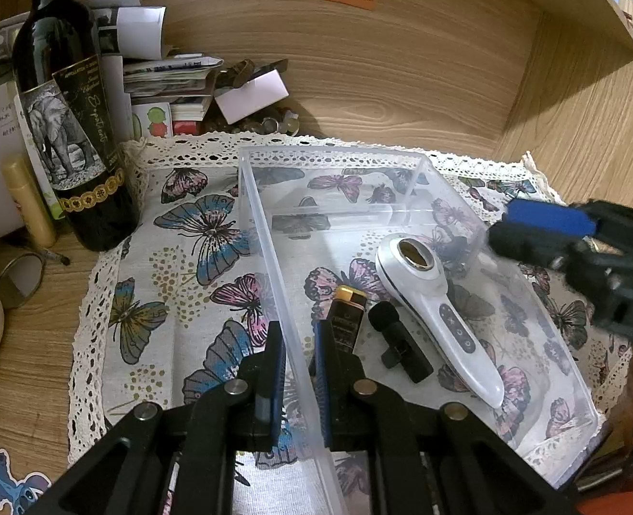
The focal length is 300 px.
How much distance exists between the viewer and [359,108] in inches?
14.94

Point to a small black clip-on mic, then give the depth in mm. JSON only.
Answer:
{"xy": [399, 341], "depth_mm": 183}

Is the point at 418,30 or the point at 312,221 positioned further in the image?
the point at 418,30

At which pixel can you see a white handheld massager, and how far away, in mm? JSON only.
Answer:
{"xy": [438, 312], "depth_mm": 191}

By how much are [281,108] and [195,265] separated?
22.7 centimetres

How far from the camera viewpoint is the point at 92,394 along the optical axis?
12.9 cm

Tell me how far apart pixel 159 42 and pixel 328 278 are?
245 mm

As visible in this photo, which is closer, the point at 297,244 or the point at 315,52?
the point at 297,244

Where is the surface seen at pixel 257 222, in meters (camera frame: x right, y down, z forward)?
(-0.030, -0.017, 0.146)

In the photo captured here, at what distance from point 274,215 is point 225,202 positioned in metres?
0.052

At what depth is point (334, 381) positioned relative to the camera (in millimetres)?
82

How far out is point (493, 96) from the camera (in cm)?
39.4

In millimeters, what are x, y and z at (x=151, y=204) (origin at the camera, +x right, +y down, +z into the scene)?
(-157, -51, 246)

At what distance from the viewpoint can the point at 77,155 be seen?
148 mm

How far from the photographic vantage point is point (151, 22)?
148mm

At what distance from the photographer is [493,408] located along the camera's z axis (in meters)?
0.160

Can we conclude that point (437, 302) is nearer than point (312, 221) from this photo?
Yes

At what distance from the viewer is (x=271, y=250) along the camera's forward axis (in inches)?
5.32

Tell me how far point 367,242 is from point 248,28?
28.3 cm

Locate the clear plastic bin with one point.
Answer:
[272,252]
